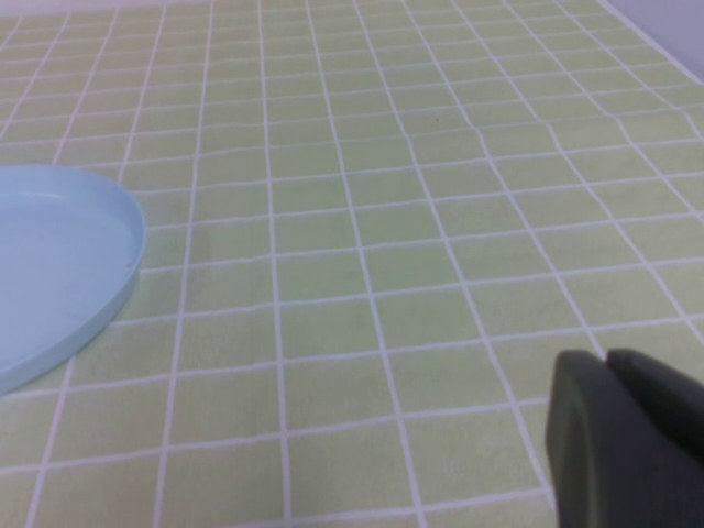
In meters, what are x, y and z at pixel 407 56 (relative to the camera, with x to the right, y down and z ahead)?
(0.049, -0.190, 0.575)

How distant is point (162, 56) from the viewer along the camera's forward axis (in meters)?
0.588

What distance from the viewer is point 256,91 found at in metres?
0.531

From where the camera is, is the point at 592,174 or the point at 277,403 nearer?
the point at 277,403

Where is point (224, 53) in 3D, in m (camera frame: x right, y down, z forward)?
(-0.110, -0.197, 0.589)

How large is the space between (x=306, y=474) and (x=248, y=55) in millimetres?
425

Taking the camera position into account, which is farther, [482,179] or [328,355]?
[482,179]

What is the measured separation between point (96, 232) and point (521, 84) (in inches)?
13.39

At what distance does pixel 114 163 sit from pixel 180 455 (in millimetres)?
249

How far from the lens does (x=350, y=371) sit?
0.308 m

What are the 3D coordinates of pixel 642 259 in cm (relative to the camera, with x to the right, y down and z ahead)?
(15.9, -1.0, 36.4)

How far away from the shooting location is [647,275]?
354 mm

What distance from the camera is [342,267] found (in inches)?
14.34

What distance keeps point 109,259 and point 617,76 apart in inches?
16.22

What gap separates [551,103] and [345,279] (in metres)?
0.249

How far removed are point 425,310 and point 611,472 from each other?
26.5cm

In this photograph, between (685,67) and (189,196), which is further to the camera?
(685,67)

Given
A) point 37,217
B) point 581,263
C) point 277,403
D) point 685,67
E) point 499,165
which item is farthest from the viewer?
point 685,67

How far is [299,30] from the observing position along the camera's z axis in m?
0.627

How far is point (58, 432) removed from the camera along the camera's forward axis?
0.938 ft

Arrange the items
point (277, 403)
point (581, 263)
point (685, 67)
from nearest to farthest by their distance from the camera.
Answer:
point (277, 403) → point (581, 263) → point (685, 67)

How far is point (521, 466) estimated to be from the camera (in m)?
0.268

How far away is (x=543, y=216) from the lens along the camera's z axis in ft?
1.298
